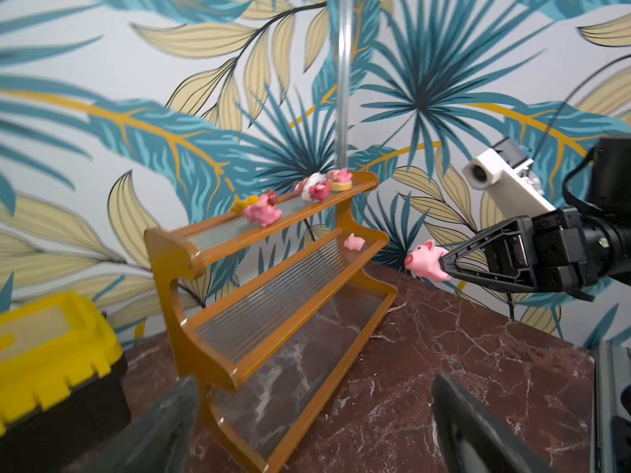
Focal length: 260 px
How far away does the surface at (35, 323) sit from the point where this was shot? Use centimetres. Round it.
37 cm
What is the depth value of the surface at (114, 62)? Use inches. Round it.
18 in
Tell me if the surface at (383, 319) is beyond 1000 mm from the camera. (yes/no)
no
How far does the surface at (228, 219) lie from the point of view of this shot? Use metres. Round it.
0.40 m
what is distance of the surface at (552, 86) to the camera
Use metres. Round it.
0.53 m
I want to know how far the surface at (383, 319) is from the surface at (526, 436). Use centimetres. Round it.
31 cm
